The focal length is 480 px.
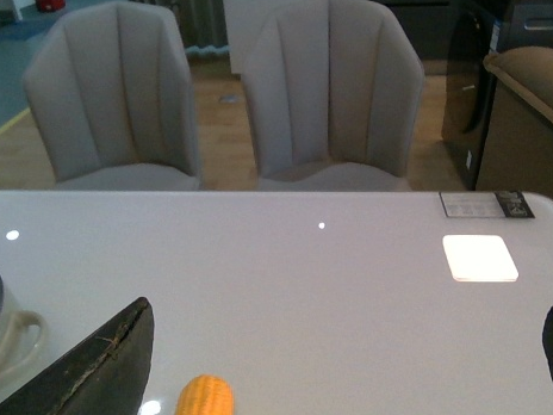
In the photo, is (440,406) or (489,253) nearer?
(440,406)

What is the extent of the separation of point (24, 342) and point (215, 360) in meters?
0.187

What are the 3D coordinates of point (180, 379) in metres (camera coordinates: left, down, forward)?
(0.098, 0.177, 0.492)

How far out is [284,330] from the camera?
0.553 metres

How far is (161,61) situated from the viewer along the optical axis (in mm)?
1250

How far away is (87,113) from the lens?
1.352 m

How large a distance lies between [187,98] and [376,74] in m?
0.500

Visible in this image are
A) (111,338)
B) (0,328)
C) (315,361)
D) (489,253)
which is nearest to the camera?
(111,338)

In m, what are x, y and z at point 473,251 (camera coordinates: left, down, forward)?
(-0.282, 0.062, 0.660)

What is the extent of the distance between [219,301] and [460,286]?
31.1 cm

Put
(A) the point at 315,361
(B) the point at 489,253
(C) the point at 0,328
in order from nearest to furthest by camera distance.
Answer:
(C) the point at 0,328
(A) the point at 315,361
(B) the point at 489,253

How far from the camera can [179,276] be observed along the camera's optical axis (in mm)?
652

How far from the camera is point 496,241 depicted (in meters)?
0.675

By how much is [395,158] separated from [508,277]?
0.684 meters

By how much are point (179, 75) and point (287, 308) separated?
0.856m

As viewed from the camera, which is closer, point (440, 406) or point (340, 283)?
point (440, 406)

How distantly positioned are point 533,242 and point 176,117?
0.963 metres

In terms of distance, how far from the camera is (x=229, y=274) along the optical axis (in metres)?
0.648

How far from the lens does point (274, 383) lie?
1.592 ft

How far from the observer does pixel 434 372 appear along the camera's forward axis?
0.488 metres

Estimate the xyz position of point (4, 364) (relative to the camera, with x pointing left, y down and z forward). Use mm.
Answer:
(214, 124, 386)

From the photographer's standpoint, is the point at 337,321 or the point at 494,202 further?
the point at 494,202

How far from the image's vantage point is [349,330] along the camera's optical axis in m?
0.547
